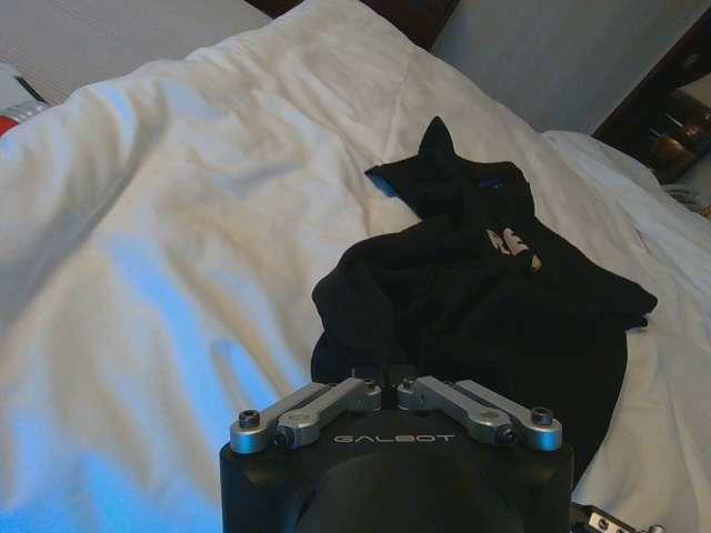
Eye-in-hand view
Query: Is the point at (381, 157) nearer to the camera than the point at (100, 156), or the other way round?
Result: Looking at the point at (100, 156) and the point at (381, 157), the camera sits closer to the point at (100, 156).
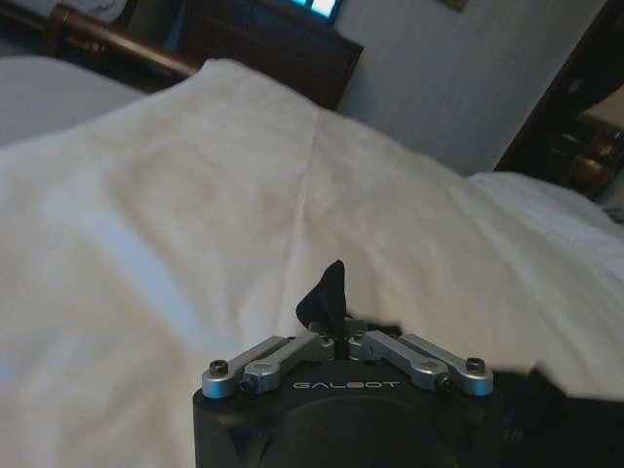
Query: Is the point at (88, 91) nearer to the camera than the point at (56, 214), or the other way round?
Result: Looking at the point at (56, 214) and the point at (88, 91), the camera sits closer to the point at (56, 214).
